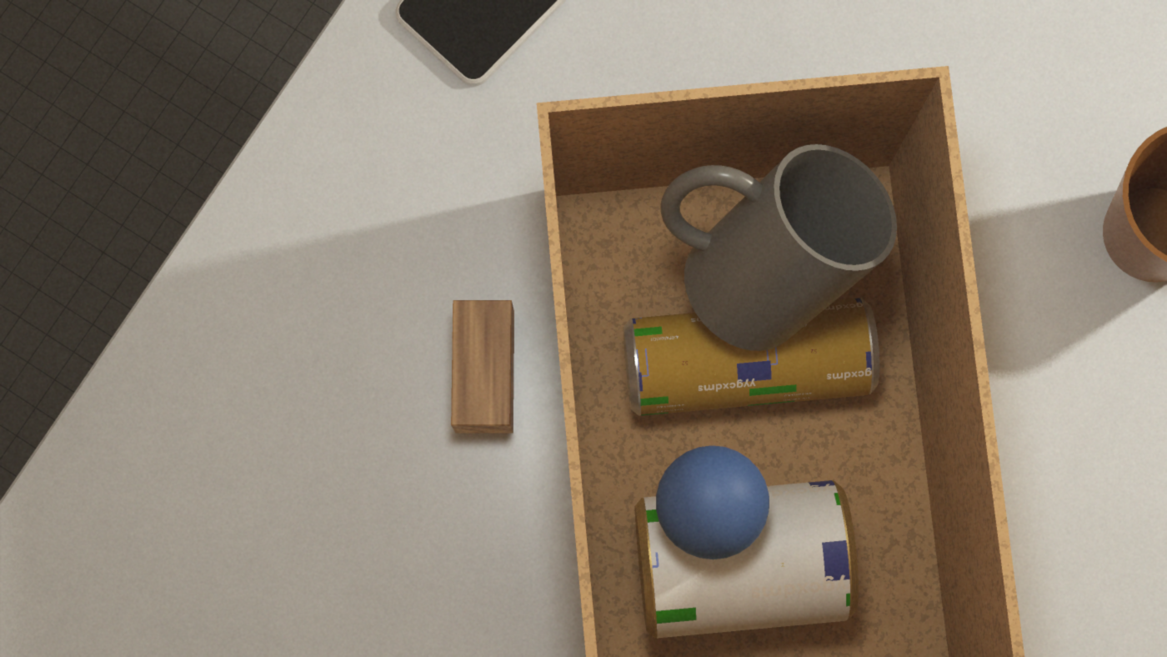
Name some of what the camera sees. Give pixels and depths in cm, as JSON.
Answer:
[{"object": "block", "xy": [483, 367], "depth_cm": 104.9}, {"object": "can", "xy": [738, 377], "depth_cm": 103.0}]

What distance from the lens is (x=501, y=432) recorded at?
3.522 feet

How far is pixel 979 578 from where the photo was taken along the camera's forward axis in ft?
3.109

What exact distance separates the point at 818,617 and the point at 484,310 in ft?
0.795

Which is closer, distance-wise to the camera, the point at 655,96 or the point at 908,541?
the point at 655,96

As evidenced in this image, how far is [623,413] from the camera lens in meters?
1.077

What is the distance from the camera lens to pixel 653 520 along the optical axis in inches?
39.36

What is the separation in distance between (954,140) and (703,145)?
0.146 meters

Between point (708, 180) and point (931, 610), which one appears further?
point (931, 610)

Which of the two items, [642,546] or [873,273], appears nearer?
[642,546]

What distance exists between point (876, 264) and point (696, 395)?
0.138 m

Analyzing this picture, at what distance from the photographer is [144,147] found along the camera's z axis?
181.3cm

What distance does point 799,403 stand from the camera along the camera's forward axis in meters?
1.077

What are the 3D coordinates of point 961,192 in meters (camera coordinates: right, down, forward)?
(0.181, -0.065, 0.926)

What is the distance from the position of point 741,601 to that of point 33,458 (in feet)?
1.318

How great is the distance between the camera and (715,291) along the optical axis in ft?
3.245

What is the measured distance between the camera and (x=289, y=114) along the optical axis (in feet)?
3.648

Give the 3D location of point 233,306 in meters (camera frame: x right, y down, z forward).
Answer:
(-0.197, -0.012, 1.093)
